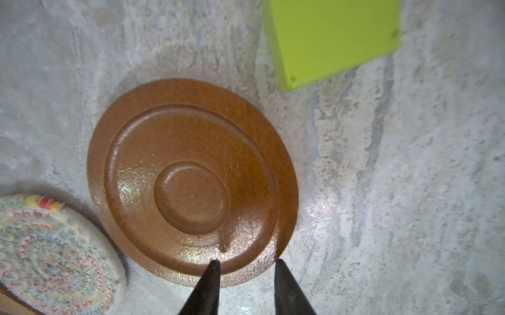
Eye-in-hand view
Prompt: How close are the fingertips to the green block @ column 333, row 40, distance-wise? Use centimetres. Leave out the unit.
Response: 9.8

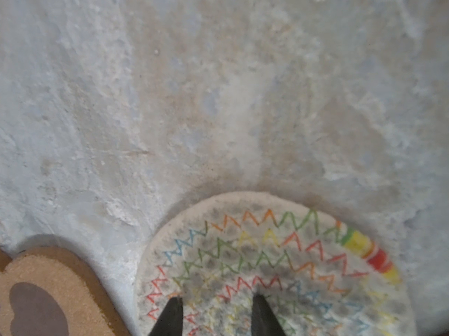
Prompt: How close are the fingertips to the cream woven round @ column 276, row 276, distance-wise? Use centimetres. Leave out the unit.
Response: 2.6

